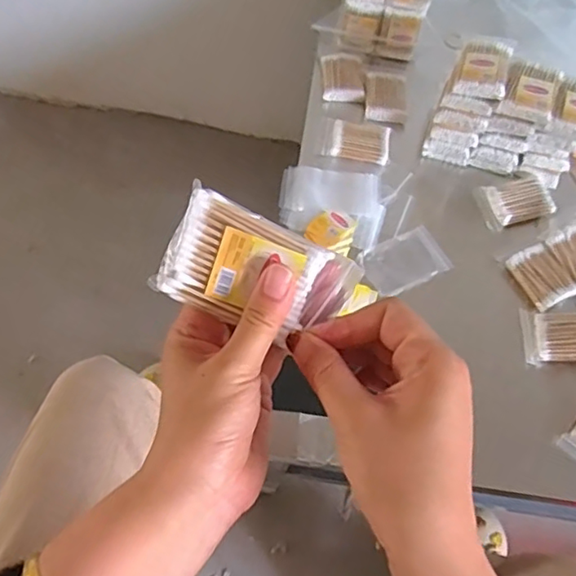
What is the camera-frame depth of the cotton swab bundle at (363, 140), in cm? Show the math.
Opposite edges: (330, 136), (389, 147)
True size parallel to the image plane ≈ 7.6 cm
Size in pixels = sqrt((389 - 330)^2 + (147 - 136)^2) = 60 px
Focal length ≈ 600 px
Distance from the camera = focal length * true size / size in pixels = 600 * 7.6 / 60 = 76.0 cm
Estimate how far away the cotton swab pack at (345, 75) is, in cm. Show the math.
Opposite edges: (342, 53), (342, 102)
True size parallel to the image plane ≈ 6.7 cm
Size in pixels = 102 - 53 = 49 px
Distance from the camera = focal length * true size / size in pixels = 600 * 6.7 / 49 = 82.0 cm
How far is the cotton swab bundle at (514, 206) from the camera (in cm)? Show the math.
Opposite edges: (481, 212), (548, 191)
True size parallel to the image plane ≈ 8.8 cm
Size in pixels = sqrt((548 - 481)^2 + (212 - 191)^2) = 70 px
Distance from the camera = focal length * true size / size in pixels = 600 * 8.8 / 70 = 75.4 cm
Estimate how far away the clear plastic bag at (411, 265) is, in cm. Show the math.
Opposite edges: (365, 282), (439, 247)
True size parallel to the image plane ≈ 9.6 cm
Size in pixels = sqrt((439 - 365)^2 + (282 - 247)^2) = 82 px
Distance from the camera = focal length * true size / size in pixels = 600 * 9.6 / 82 = 70.2 cm
